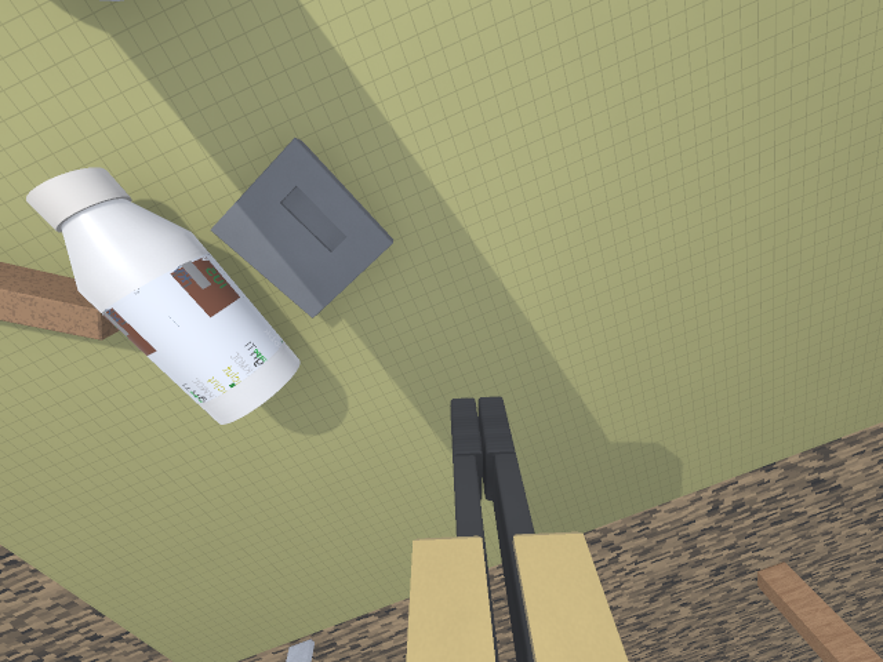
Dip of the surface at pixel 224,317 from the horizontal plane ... 57°
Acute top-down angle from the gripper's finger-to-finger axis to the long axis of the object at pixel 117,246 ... 64°
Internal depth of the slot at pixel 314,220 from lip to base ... 0.003 meters
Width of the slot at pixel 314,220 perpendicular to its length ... 0.012 meters
